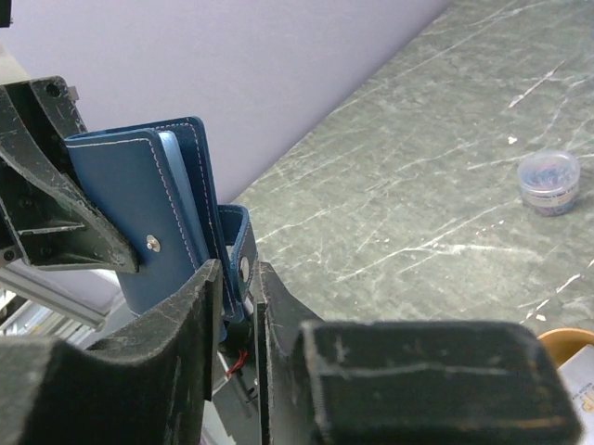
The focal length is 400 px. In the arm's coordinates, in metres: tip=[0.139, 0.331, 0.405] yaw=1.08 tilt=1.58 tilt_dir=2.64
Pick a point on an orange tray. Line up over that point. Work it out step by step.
Orange tray: pixel (564, 340)
Where the gripper would land: below the image
Gap right in the image ≈ 0.137 m
Gap up in the image ≈ 0.080 m
Image right, in the arm's axes = (cos(yaw), sin(yaw)) = (cos(1.08), sin(1.08)) = (0.471, 0.882)
Image up, in the arm's axes = (-sin(yaw), cos(yaw)) = (-0.882, 0.471)
Move = gap right × image right + gap up × image up = 0.137 × (0.471, 0.882) + 0.080 × (-0.882, 0.471) = (-0.006, 0.159) m
Goal = tip + move = (0.139, 0.331) + (-0.006, 0.159) = (0.133, 0.490) m
Length of the move = √((-0.006)² + 0.159²) = 0.159 m
Lined up before moving (within 0.02 m)? 0.159 ≥ 0.02, so no
